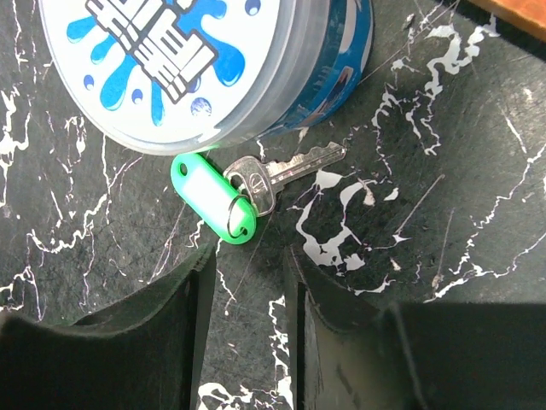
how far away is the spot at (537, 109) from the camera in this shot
0.108 m, roughly.
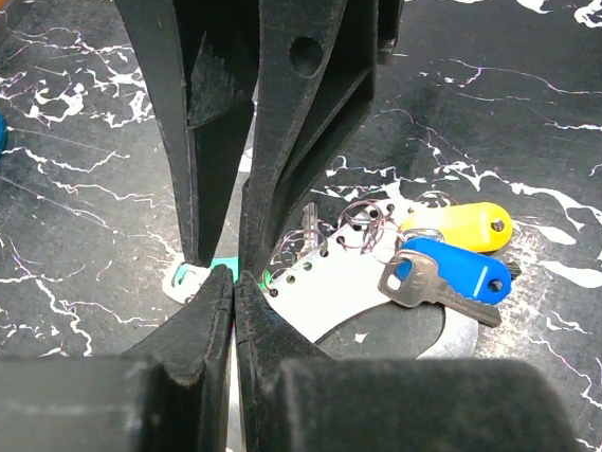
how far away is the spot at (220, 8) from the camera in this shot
0.133 m, roughly.
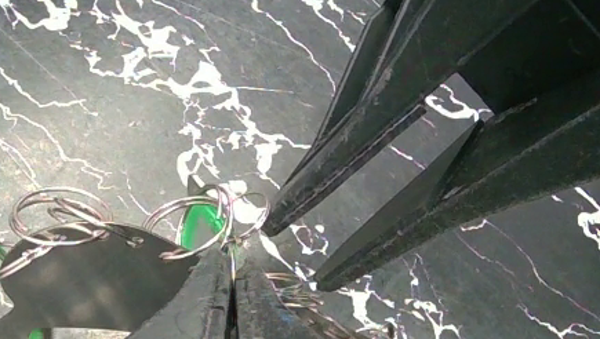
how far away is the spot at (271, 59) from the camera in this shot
0.325 m, roughly.
